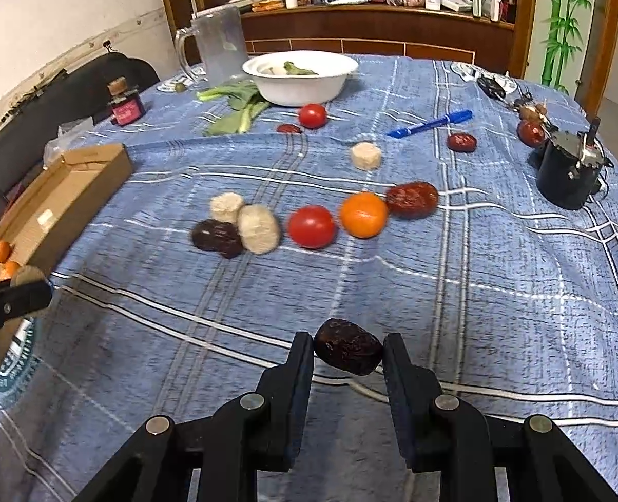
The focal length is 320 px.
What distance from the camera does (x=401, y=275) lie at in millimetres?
197

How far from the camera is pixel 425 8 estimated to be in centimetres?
63.9

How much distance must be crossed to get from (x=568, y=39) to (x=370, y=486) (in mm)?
1132

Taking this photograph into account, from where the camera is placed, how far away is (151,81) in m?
1.208

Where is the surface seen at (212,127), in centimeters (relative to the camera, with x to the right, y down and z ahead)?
(-12.9, -16.2, 37.9)

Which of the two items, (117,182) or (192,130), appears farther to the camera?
(192,130)

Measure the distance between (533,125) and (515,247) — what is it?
197 mm

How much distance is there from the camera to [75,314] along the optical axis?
21.1 cm

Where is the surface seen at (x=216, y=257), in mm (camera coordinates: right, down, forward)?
(-70, 5, 231)

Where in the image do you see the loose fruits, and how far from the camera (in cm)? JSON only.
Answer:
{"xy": [313, 223], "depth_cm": 20.7}

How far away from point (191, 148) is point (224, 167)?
0.265 feet

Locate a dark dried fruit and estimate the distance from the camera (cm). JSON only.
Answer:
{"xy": [348, 346], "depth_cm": 11.2}

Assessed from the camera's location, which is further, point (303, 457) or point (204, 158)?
point (204, 158)

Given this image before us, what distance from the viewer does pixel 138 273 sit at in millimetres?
230

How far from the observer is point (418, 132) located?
1.028ft

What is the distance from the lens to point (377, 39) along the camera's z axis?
0.763 metres

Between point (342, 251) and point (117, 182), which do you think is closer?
point (342, 251)

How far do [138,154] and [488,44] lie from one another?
2.851ft

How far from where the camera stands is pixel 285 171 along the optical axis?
28.7 centimetres
